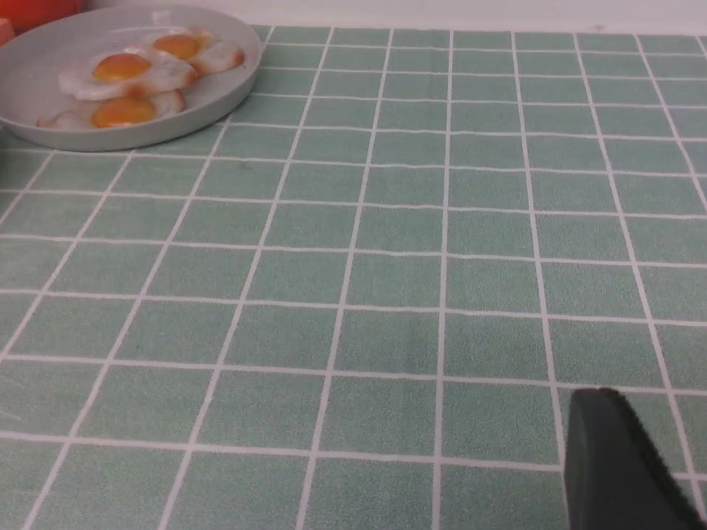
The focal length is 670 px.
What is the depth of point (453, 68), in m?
0.489
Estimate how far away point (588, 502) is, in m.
0.085
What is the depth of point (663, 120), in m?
0.435
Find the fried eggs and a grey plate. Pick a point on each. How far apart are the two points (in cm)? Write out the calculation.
Fried eggs: at (118, 70), depth ≈ 44.9 cm
Grey plate: at (13, 89), depth ≈ 45.3 cm
Difference across the image ≈ 7.4 cm
Depth difference = 45.3 − 44.9 = 0.4 cm
Distance = √(difference across the image² + depth difference²) = √(7.4² + 0.4²) = 7.4 cm
